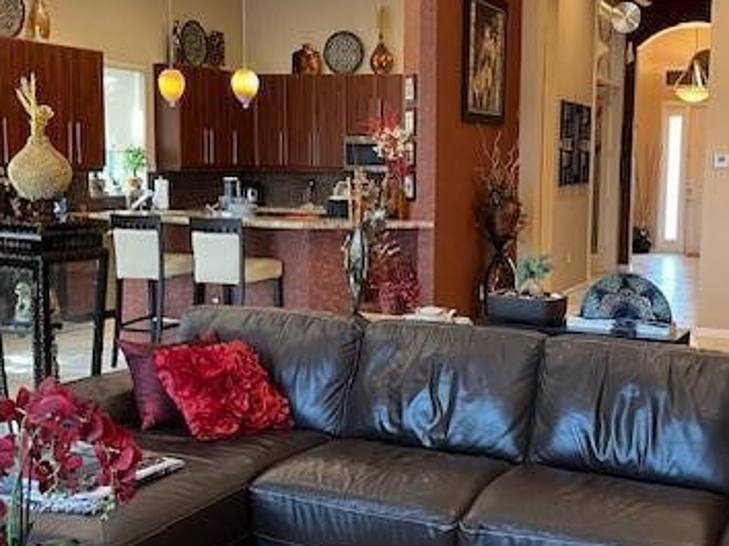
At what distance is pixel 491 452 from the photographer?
3.30m

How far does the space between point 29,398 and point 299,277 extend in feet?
16.2

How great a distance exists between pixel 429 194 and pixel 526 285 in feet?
8.89

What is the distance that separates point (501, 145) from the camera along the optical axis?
25.9 ft

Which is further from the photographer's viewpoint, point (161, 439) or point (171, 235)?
point (171, 235)

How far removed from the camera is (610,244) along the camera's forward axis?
12.0 m

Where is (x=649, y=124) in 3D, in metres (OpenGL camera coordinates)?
(4.62, 2.41, -15.36)

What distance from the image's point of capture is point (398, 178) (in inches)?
266

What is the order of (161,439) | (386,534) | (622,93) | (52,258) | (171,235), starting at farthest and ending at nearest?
(622,93) > (171,235) > (52,258) > (161,439) > (386,534)

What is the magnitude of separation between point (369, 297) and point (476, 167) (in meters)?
1.53

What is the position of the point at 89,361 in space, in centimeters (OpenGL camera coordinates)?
(-188, -61, -696)

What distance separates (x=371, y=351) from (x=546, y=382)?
70cm

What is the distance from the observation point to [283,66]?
11272 mm

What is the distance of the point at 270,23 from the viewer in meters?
11.3

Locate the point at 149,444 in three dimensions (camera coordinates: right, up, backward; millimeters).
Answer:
(-729, -585, -3422)

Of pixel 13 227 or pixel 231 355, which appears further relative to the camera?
pixel 13 227

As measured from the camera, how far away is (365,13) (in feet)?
35.7

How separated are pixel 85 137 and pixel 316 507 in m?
6.24

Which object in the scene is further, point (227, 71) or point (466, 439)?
point (227, 71)

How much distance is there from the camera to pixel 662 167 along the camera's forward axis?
15.5 m

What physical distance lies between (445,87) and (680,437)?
4159 mm

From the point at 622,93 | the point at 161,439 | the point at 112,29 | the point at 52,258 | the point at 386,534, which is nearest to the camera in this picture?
the point at 386,534

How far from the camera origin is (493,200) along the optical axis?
7.42 m
